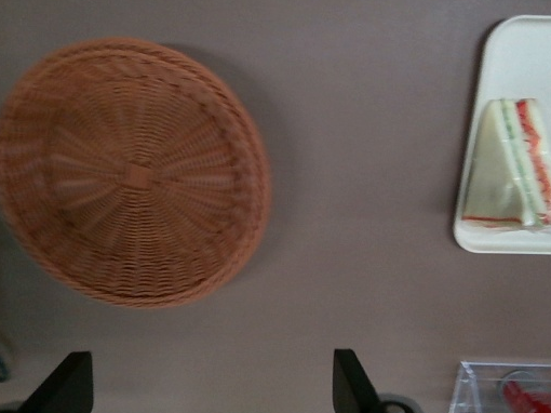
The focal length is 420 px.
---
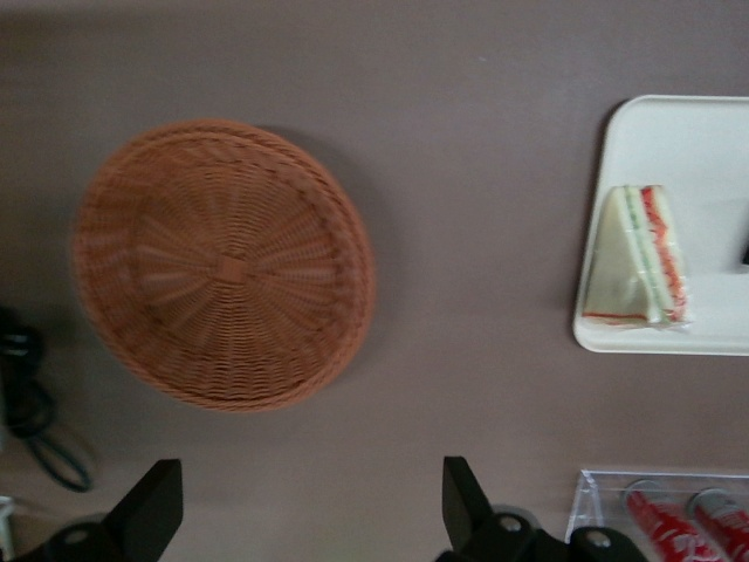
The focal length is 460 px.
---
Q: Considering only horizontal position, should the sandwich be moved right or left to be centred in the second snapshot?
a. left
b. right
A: a.
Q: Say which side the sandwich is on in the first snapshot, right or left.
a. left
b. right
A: b.
